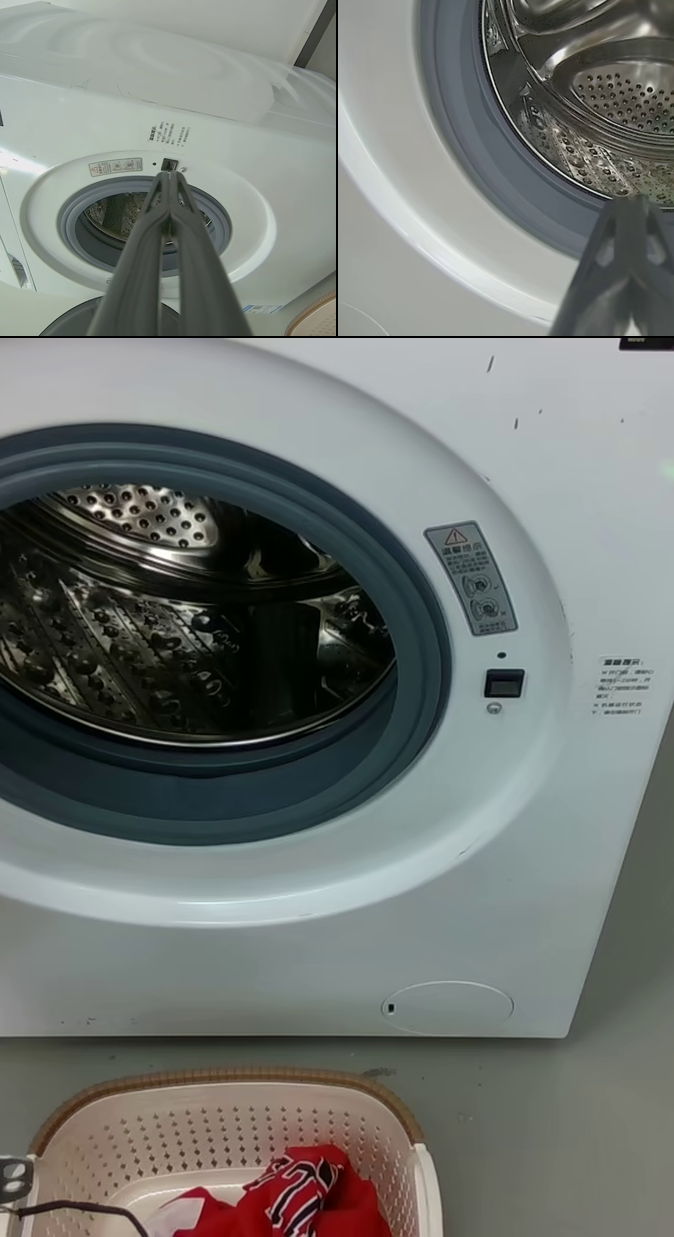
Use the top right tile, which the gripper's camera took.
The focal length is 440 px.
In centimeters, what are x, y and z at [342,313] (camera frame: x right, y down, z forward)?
(-16.7, 15.4, 52.5)

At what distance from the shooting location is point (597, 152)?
718 mm

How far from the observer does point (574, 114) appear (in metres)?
0.746

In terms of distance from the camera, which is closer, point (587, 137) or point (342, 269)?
point (342, 269)

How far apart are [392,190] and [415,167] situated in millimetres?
32

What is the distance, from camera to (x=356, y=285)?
488 millimetres

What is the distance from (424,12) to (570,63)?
0.419 metres

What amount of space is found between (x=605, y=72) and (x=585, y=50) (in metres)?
0.046

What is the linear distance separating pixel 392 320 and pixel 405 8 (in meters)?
0.322

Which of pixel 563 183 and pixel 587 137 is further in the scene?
pixel 587 137

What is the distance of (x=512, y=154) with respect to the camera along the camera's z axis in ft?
1.343

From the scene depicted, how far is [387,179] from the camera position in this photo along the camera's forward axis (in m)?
0.414

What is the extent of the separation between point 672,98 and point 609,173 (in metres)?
0.159

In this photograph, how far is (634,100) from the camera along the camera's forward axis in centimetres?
70.2

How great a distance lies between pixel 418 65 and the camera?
13.83 inches

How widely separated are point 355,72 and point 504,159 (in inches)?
4.92

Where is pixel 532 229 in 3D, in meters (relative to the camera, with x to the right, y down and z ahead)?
(0.023, 0.053, 0.392)

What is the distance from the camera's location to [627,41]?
2.141ft

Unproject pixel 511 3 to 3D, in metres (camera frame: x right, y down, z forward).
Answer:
(0.010, -0.245, 0.689)

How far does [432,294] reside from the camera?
45.5 cm
